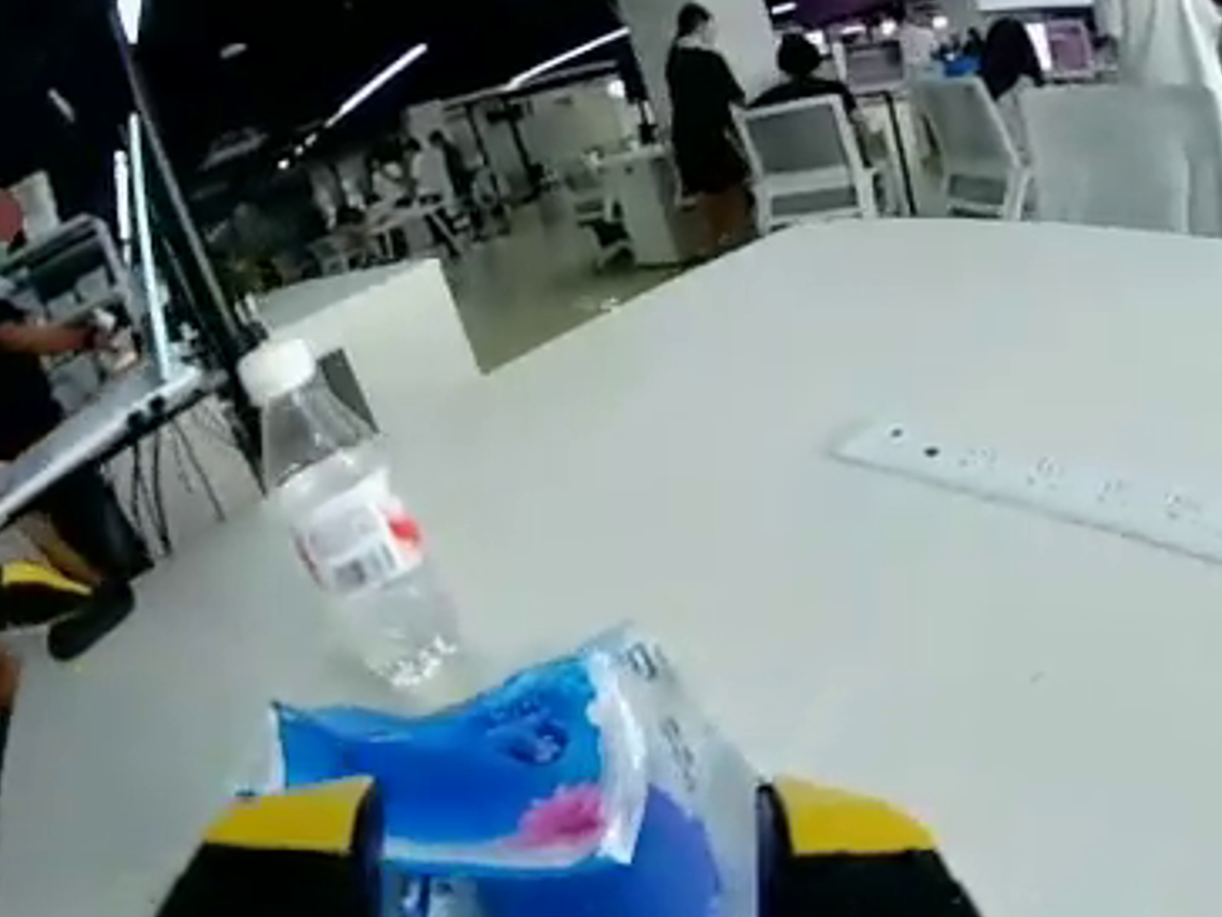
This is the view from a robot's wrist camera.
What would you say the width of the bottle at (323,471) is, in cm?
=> 5.0 cm.
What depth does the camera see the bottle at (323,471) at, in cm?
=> 29.0 cm.
